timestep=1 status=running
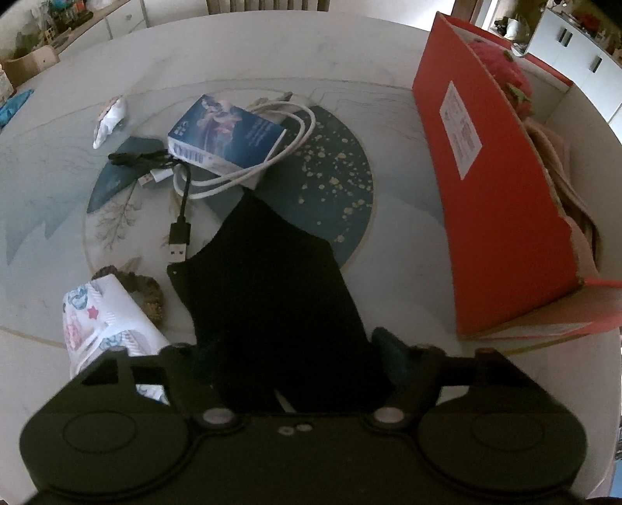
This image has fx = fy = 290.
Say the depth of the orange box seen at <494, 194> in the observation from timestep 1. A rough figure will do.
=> 0.13 meters.
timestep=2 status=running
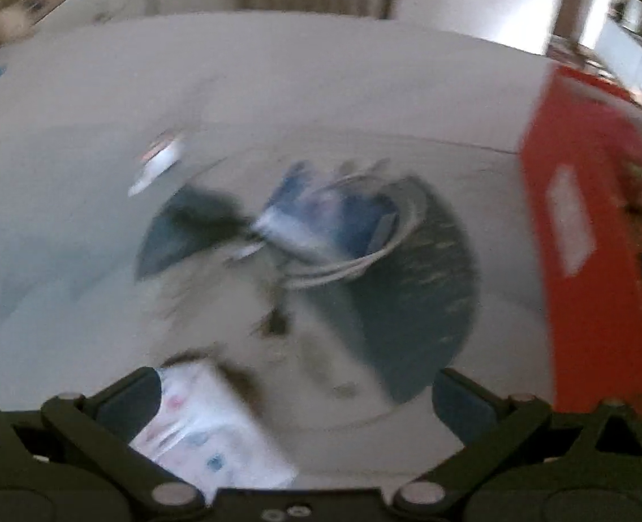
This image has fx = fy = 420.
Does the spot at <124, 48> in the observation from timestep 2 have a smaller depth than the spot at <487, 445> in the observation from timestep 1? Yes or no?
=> No.
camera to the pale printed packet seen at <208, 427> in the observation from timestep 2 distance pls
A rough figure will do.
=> 0.21 meters.
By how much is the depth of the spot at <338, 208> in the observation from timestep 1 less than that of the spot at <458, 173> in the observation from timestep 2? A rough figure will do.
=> 0.16 meters.
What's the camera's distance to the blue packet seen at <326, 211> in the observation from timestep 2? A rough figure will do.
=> 0.28 meters.
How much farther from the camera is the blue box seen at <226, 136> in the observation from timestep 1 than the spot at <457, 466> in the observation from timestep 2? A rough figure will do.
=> 0.12 meters.
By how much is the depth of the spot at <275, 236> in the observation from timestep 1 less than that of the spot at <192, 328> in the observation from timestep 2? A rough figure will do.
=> 0.08 meters.
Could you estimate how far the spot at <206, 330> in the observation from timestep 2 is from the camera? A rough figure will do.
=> 0.26 meters.
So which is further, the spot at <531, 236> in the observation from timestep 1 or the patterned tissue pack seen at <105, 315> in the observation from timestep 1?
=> The patterned tissue pack seen at <105, 315> in the observation from timestep 1.
